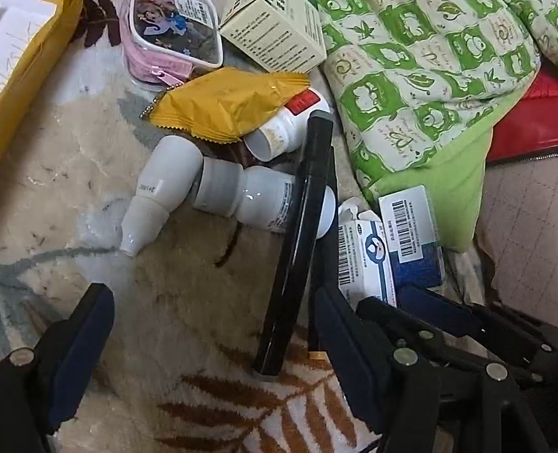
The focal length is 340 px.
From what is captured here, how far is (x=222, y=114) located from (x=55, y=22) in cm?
10.7

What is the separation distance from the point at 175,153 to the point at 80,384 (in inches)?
4.72

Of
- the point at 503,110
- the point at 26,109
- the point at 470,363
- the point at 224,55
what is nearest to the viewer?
the point at 470,363

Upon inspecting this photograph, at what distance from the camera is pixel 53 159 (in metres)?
0.148

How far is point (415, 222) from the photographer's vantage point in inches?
8.37

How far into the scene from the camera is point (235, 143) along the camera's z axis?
21.4 centimetres

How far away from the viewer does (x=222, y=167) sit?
17.2 cm

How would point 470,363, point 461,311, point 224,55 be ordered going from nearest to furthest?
point 470,363
point 461,311
point 224,55

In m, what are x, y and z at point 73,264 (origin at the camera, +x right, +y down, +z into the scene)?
(-0.097, 0.020, 0.142)

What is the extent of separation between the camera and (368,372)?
0.080 meters

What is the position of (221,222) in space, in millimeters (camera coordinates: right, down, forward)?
(-32, -2, 192)

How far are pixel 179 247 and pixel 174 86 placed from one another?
94 millimetres

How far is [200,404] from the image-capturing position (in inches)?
6.07

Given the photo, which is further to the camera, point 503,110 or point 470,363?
point 503,110

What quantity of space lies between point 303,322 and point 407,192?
4.17 inches

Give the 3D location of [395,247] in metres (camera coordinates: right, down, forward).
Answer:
(0.079, 0.015, 0.223)

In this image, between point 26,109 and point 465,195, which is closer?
point 26,109

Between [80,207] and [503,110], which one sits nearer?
[80,207]

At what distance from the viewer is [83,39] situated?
17.6 centimetres

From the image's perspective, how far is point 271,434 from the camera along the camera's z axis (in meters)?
0.167

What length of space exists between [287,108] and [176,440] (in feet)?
0.649

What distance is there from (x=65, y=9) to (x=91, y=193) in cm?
11.1

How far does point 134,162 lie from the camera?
0.173 metres
